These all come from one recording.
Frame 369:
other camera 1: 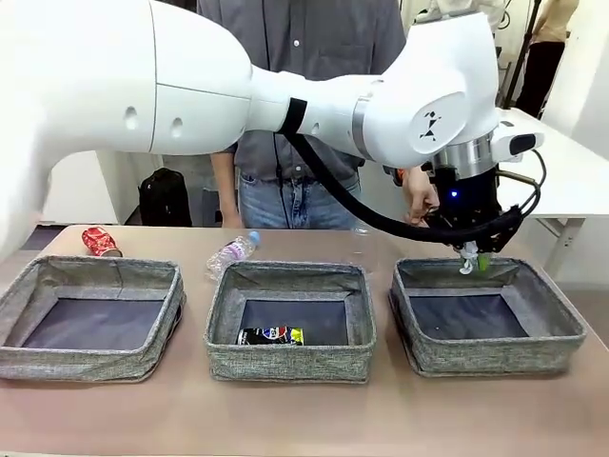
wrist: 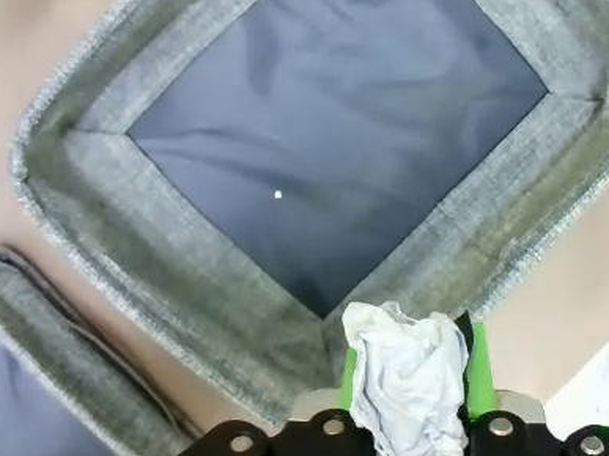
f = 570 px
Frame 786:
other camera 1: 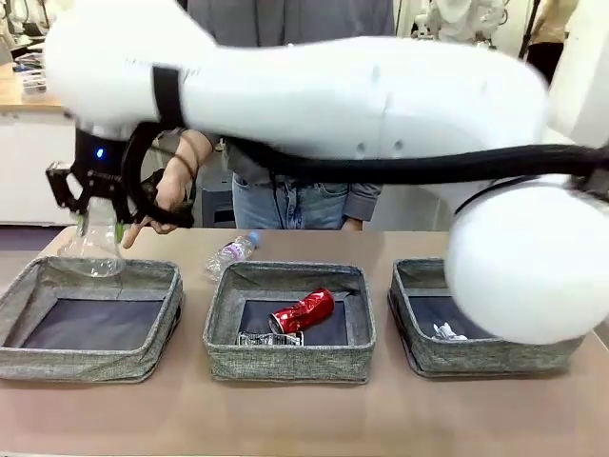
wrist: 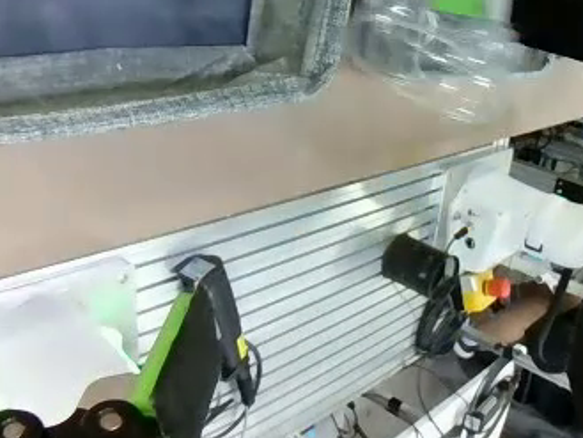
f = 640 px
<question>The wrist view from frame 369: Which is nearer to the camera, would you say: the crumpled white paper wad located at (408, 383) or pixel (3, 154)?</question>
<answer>crumpled white paper wad located at (408, 383)</answer>
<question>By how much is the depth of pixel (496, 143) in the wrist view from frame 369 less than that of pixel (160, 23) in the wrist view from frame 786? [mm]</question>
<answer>95</answer>
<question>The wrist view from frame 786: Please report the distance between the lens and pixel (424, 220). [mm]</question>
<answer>1070</answer>
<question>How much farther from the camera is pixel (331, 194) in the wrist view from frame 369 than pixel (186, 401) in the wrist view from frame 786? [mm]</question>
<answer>201</answer>
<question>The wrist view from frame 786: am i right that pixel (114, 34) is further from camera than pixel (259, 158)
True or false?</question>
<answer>False</answer>
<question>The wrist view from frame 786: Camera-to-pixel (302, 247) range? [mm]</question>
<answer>870</answer>
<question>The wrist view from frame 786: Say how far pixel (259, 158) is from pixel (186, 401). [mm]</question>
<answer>432</answer>
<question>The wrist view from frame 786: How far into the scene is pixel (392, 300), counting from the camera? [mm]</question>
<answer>1100</answer>
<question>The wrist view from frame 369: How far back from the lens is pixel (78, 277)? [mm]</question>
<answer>330</answer>
